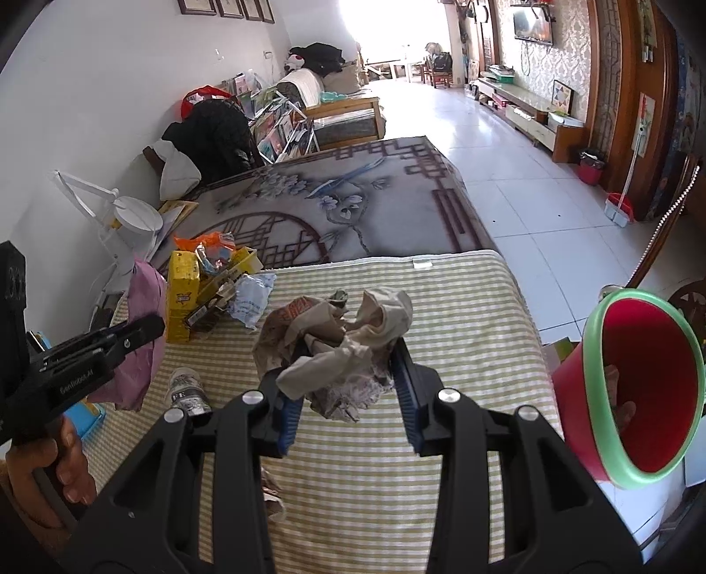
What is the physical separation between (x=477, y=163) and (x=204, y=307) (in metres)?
2.19

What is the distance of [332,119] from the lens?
185.6 cm

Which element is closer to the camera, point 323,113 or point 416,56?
point 323,113

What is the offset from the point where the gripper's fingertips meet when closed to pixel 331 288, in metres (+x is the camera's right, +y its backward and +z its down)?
(-0.028, -0.235, -0.021)

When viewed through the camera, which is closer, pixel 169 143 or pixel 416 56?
pixel 169 143

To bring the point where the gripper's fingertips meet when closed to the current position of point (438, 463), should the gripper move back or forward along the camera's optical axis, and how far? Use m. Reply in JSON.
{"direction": "forward", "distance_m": 0.070}

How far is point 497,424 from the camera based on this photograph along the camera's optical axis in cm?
6.6

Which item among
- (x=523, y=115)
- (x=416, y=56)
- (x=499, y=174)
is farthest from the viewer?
(x=416, y=56)

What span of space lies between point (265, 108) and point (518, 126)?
2444mm

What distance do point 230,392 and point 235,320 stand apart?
0.11 m

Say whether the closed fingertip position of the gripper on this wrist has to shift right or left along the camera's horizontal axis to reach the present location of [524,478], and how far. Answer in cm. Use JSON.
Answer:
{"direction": "right", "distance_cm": 4.2}

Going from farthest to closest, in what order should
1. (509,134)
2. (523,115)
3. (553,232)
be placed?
(509,134), (523,115), (553,232)

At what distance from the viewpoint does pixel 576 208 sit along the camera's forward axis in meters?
1.35

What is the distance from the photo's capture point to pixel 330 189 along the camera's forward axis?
53.5cm

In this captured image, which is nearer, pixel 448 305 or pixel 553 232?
pixel 448 305

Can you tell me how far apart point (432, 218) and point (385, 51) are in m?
5.33

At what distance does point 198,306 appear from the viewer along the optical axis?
32.1cm

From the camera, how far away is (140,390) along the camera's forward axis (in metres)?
0.15

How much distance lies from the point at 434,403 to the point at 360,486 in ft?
0.67

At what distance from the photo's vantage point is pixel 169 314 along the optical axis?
11.79 inches

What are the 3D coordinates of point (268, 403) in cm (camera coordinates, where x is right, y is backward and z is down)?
(-2.6, -7.6, 4.0)

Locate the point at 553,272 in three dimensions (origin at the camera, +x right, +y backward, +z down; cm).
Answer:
(103.2, -111.1, -2.3)

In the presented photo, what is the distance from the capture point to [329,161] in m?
0.63

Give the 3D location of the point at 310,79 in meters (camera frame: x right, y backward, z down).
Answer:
(-0.394, -2.120, -1.923)

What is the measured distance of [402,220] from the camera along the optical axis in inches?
16.81

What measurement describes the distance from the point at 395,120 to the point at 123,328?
3.31m

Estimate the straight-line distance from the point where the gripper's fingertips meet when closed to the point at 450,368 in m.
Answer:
0.18
